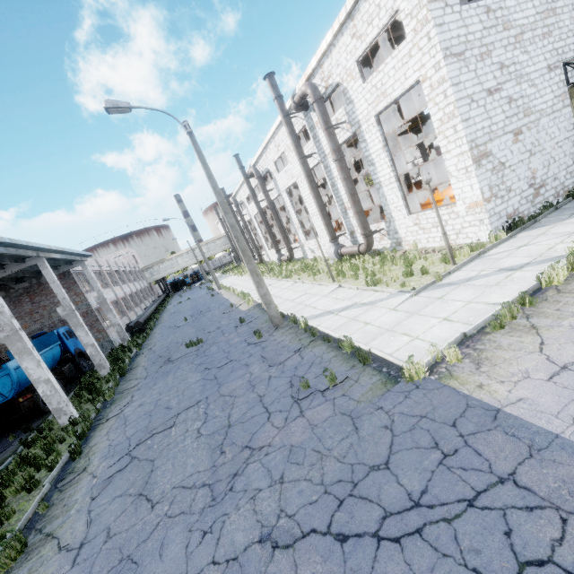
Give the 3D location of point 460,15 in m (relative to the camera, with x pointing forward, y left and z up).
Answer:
(10.27, -6.21, 9.71)

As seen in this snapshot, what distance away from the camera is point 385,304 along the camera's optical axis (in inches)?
392

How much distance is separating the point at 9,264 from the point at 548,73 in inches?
1089

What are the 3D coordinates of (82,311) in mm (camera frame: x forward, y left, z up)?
(23812, 17004, -2046)

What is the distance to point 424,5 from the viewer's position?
32.5ft

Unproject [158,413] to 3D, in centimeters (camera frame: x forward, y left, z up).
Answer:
(934, 419, -413)

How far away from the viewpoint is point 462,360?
227 inches

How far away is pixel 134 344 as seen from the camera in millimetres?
22250

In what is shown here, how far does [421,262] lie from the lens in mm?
12781

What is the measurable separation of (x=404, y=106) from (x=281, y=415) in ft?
123

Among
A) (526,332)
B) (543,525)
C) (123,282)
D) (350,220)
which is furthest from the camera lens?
(123,282)

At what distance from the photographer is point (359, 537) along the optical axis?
3.56 meters

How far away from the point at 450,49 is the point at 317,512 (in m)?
14.2

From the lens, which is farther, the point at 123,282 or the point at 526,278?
the point at 123,282

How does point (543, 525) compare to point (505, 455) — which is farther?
point (505, 455)

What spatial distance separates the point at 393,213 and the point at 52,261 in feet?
73.0

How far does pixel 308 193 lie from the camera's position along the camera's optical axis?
75.3 feet

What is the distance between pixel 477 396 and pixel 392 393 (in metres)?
1.45

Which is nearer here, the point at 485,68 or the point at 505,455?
the point at 505,455

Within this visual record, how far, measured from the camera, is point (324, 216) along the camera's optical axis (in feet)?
66.1

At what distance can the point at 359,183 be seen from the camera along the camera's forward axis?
45125mm

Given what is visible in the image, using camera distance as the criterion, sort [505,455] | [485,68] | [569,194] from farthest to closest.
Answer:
[569,194] > [485,68] > [505,455]

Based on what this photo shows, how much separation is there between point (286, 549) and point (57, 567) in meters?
4.51
